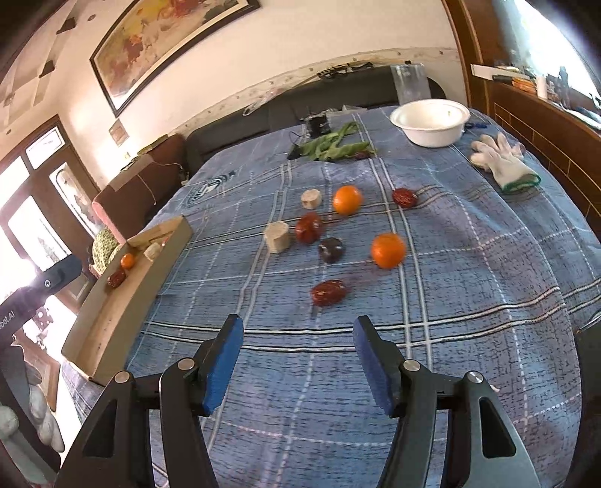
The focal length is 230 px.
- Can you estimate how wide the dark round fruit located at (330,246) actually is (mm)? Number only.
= 24
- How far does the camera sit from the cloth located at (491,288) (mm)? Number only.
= 135
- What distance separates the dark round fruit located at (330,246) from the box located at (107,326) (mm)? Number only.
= 362
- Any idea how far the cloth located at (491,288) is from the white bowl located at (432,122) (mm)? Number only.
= 363
